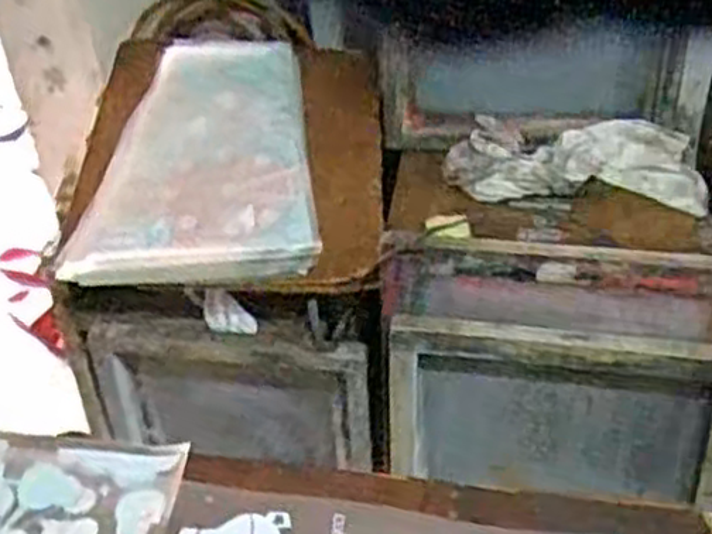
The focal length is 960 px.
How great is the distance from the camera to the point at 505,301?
4.267ft

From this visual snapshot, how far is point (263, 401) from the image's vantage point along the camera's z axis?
1482 millimetres

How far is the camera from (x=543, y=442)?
145.0cm

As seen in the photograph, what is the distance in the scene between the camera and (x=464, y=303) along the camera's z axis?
1.32 meters

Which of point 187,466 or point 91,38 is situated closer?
point 187,466

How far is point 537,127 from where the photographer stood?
156.6cm

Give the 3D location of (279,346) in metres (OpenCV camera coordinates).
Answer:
(-0.113, 0.117, 1.413)

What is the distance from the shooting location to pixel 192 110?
155.5cm

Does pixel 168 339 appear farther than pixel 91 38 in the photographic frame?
No

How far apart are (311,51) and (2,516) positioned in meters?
1.06

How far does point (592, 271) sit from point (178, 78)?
0.77 m

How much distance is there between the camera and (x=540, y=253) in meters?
1.27

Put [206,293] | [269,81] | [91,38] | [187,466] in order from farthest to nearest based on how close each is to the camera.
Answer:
[91,38] > [269,81] > [206,293] > [187,466]

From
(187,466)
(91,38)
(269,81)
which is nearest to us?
(187,466)

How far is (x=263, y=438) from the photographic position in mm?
1509

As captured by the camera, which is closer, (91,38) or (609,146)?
(609,146)

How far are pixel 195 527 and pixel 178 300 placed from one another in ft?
1.95

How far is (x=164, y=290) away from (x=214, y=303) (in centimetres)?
7.3

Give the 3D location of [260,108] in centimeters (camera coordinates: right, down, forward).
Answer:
(-15.2, -25.4, 154.3)

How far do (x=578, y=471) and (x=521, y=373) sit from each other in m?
0.20

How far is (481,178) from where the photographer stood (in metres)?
1.47

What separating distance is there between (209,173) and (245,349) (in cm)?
27.2

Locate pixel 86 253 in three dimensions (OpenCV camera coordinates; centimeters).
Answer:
(-37.4, -1.9, 134.6)
